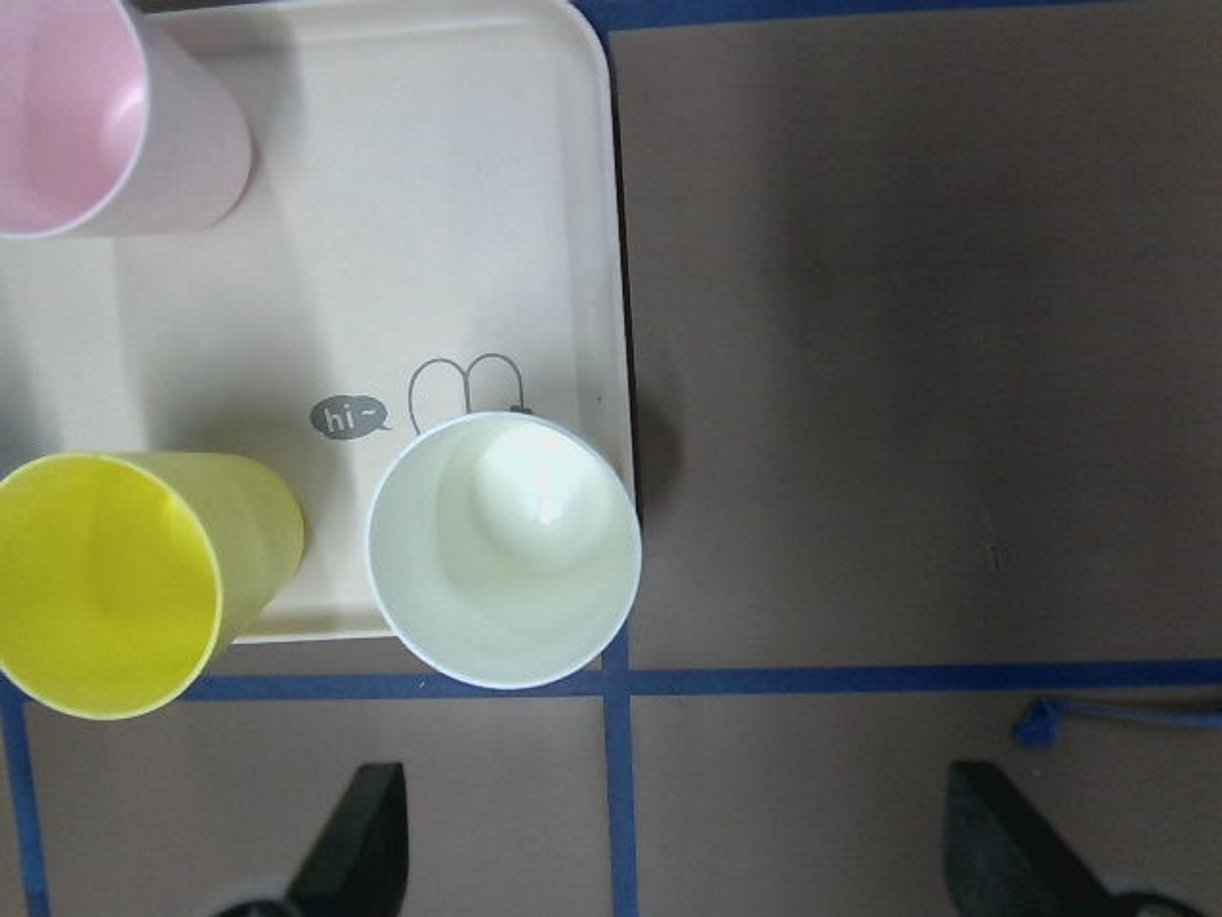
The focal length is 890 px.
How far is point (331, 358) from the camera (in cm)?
32.3
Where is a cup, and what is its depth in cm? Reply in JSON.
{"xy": [142, 554], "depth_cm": 31.0}
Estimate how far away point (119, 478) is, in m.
0.287
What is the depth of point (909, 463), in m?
0.318
